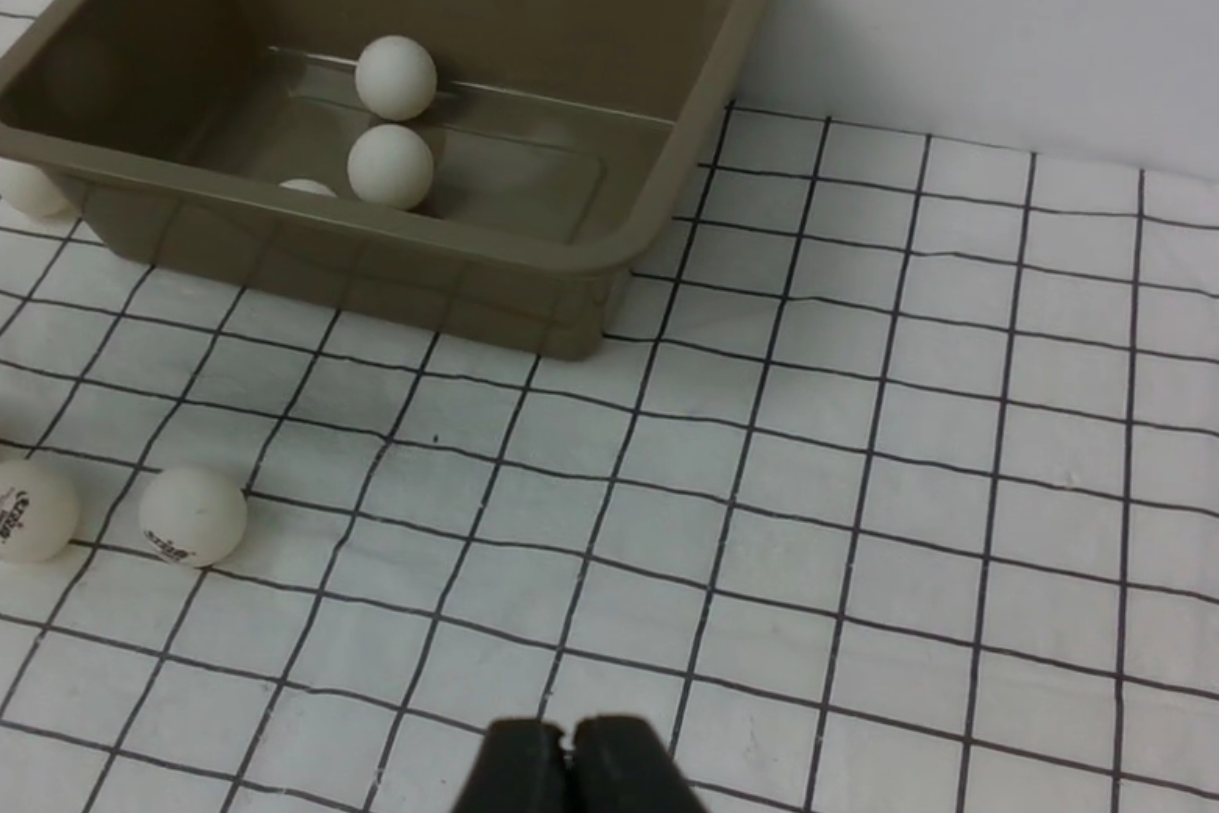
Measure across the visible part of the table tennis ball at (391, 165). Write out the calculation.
True size ≈ 4.0 cm
Endpoints: (348, 156), (432, 174)
Size in the image = √((432 − 348)² + (174 − 156)²) = 86 px
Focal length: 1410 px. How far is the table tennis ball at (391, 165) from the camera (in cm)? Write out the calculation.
Depth = focal length × true size / size in the image = 1410 × 4.0 / 86 = 65.6 cm
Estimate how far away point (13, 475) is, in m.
0.549
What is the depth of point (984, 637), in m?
0.508
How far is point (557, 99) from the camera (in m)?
0.718
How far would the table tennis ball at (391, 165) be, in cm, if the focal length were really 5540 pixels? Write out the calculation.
Depth = focal length × true size / size in the image = 5540 × 4.0 / 86 = 257.7 cm
